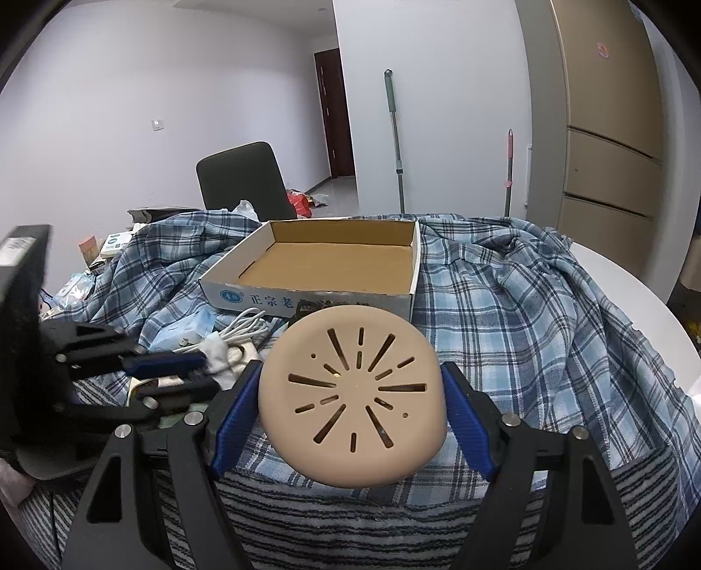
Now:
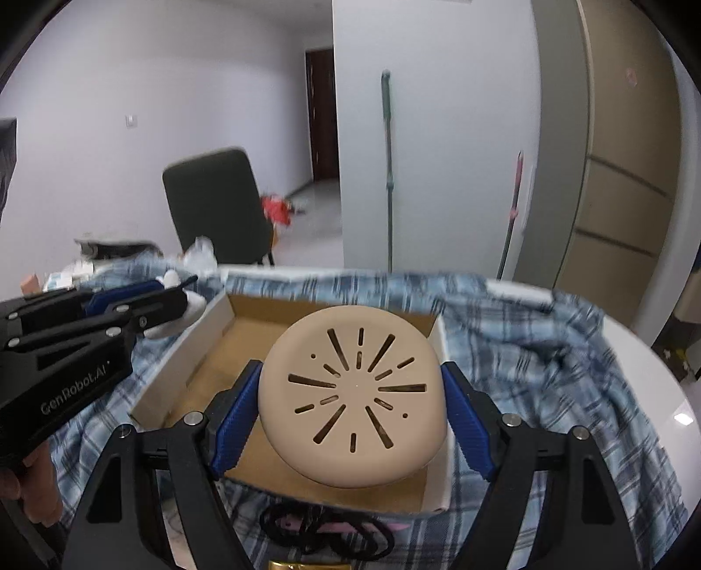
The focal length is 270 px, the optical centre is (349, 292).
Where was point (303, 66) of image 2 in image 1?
[313, 68]
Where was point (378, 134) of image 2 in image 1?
[386, 125]
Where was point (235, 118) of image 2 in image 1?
[253, 119]
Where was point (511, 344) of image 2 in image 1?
[474, 244]
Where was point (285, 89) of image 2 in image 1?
[298, 90]
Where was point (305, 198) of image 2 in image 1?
[325, 193]
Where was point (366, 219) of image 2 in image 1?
[380, 202]
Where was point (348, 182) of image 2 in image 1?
[362, 171]
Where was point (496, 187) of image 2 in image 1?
[496, 167]
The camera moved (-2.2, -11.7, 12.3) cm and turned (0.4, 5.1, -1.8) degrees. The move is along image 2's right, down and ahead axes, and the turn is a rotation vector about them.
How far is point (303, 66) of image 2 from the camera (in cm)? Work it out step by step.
Same point in image 1: (313, 68)
Lens distortion: too large to triangulate
Estimated depth: about 280.6 cm
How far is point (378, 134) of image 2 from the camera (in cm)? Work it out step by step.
Same point in image 1: (386, 125)
Lens distortion: too large to triangulate
Estimated depth: about 106.7 cm
